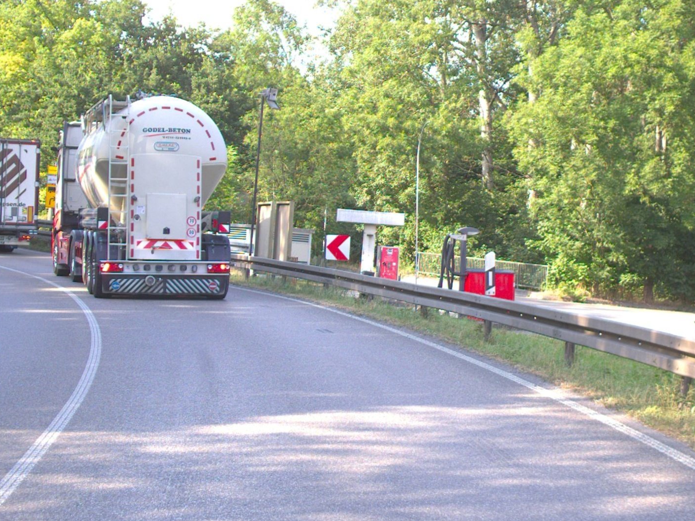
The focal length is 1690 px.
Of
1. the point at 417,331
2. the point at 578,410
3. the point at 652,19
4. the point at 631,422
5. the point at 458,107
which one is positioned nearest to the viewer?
the point at 631,422

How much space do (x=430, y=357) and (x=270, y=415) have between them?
6253 millimetres

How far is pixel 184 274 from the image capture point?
1212 inches

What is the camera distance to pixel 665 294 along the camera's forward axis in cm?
6322

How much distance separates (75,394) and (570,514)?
6876mm

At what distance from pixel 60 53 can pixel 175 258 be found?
153 ft

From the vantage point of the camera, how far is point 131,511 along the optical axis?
353 inches

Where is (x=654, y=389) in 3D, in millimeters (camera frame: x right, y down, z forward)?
(3076, 1279, 16865)

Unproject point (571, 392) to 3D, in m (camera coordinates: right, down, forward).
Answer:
(2.06, 1.21, 15.46)

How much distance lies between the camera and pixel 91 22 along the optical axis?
3003 inches

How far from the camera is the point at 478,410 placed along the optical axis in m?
13.9

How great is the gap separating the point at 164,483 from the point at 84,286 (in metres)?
25.3

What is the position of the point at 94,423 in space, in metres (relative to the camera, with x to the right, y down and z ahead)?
(-1.91, 1.22, 12.75)

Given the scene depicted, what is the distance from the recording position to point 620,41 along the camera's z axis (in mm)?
59806

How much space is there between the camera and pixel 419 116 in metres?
69.6

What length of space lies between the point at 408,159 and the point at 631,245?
38.7ft

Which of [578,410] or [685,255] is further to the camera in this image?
[685,255]

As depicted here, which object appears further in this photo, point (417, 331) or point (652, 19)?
point (652, 19)

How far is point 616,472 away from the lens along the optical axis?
10.6m

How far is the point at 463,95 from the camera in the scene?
71.4 meters

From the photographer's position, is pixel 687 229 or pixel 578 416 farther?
pixel 687 229

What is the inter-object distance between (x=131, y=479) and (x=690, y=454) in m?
3.86

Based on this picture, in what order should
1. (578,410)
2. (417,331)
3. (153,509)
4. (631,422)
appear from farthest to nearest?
(417,331) > (578,410) > (631,422) > (153,509)
